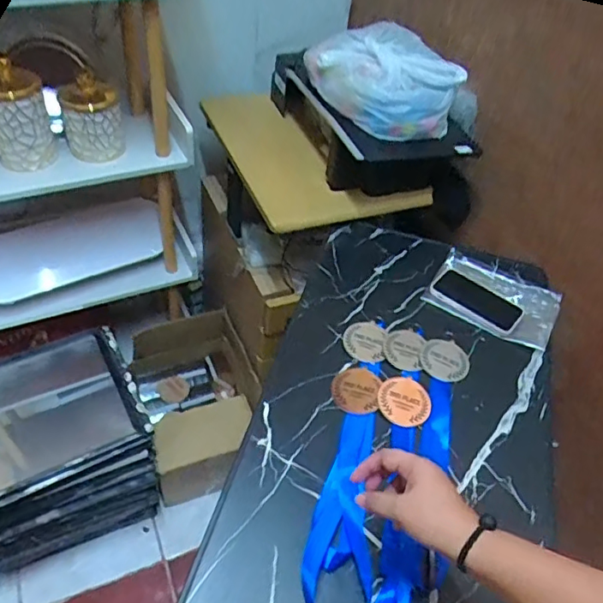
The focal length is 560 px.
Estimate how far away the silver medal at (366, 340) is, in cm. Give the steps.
Edge pixels: (342, 340), (385, 340)
Physical size ≈ 6.6 cm
Size in the image = 385 - 342 = 43 px
Depth = focal length × physical size / size in the image = 560 × 6.6 / 43 = 86.0 cm
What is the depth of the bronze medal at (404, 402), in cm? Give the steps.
Edge pixels: (377, 402), (431, 402)
Physical size ≈ 7.5 cm
Size in the image = 431 - 377 = 54 px
Depth = focal length × physical size / size in the image = 560 × 7.5 / 54 = 77.8 cm
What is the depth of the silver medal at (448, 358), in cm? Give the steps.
Edge pixels: (420, 361), (469, 361)
Physical size ≈ 7.4 cm
Size in the image = 469 - 420 = 49 px
Depth = focal length × physical size / size in the image = 560 × 7.4 / 49 = 84.6 cm
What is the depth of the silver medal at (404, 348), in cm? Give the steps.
Edge pixels: (404, 329), (404, 371)
Physical size ≈ 6.4 cm
Size in the image = 371 - 329 = 42 px
Depth = focal length × physical size / size in the image = 560 × 6.4 / 42 = 85.3 cm
